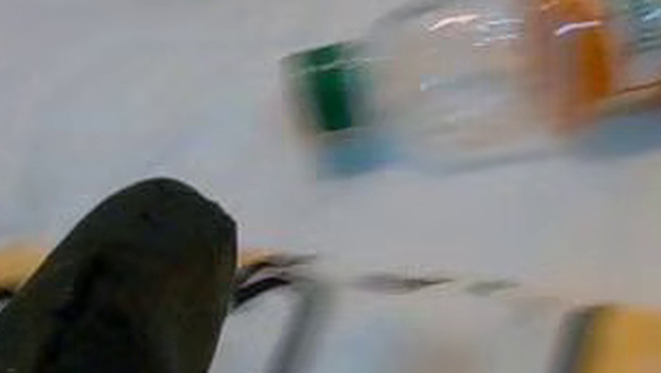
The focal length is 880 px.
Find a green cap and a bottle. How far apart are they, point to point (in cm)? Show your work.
Green cap: pixel (328, 74), depth ≈ 28.0 cm
Bottle: pixel (490, 68), depth ≈ 30.5 cm
Offset across the image ≈ 5.3 cm
Depth offset = 30.5 - 28.0 = 2.5 cm
Total distance = √(offset across the image² + depth offset²) = √(5.3² + 2.5²) = 5.9 cm
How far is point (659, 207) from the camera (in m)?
0.276
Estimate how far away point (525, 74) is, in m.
0.305
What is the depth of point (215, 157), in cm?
30.7
